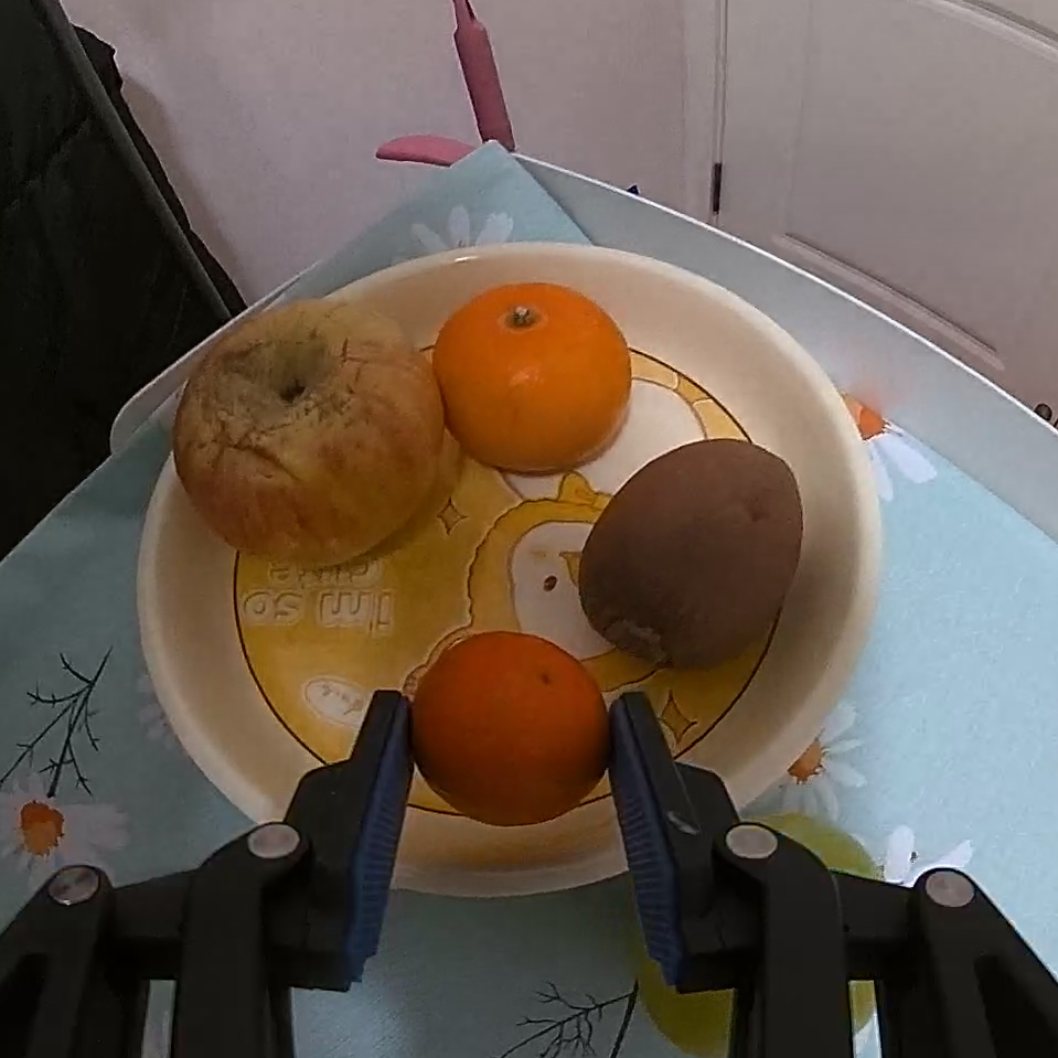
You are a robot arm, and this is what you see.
<question>Which way, left or right, should the wrinkled apple be dragged across the image to reach the small mandarin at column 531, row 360?</question>
<answer>right</answer>
<question>What horizontal direction, left or right, takes the kiwi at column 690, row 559 to the small mandarin in this picture?</question>
<answer>left</answer>
<question>Is the kiwi wider than 1 inch across?</question>
<answer>yes</answer>
